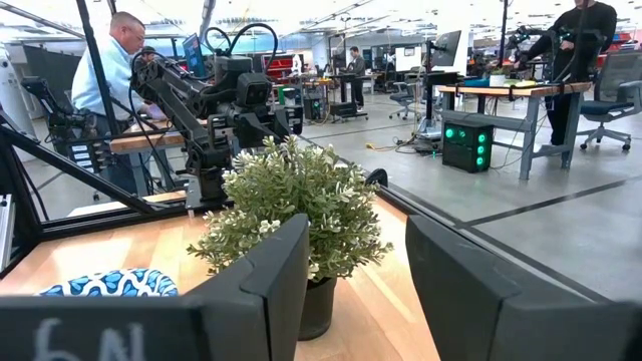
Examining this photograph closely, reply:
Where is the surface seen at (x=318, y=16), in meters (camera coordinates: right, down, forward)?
(-0.025, -2.453, 4.896)

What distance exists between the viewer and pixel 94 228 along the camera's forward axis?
2.240 ft

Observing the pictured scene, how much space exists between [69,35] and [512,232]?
4.95 meters

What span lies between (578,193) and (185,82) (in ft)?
9.87

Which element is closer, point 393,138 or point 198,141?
point 198,141

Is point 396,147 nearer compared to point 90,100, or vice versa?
point 90,100

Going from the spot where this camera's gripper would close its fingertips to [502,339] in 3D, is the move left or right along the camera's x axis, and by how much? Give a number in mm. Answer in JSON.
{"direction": "right", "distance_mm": 26}

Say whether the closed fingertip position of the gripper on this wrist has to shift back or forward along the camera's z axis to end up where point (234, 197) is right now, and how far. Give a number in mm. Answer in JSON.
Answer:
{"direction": "forward", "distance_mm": 204}

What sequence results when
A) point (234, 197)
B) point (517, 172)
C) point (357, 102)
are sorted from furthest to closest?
point (357, 102) → point (517, 172) → point (234, 197)

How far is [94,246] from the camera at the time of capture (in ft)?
2.04

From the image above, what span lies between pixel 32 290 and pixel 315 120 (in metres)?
5.22

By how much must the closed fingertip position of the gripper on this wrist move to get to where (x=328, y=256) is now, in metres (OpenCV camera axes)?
(-0.003, 0.050, 0.179)

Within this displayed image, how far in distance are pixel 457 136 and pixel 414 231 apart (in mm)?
3376

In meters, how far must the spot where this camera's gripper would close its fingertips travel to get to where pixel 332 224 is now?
0.18

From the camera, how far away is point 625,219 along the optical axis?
6.976ft

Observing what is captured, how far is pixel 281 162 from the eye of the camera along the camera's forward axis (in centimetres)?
30.9

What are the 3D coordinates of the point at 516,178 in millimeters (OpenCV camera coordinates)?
(1790, 0, 2955)

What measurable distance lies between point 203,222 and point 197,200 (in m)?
0.07

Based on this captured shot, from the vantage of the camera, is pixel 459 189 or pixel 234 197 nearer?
pixel 234 197

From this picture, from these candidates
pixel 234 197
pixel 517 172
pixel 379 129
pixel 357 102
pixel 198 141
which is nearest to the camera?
pixel 234 197

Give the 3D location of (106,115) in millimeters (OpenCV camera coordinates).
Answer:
(-1163, -345, 1761)

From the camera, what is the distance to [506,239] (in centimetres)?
200.7

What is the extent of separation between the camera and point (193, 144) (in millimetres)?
690

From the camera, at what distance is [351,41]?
5.07m

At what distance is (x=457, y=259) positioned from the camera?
7.9cm

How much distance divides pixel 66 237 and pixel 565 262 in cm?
217.2

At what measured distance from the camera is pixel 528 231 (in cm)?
207.9
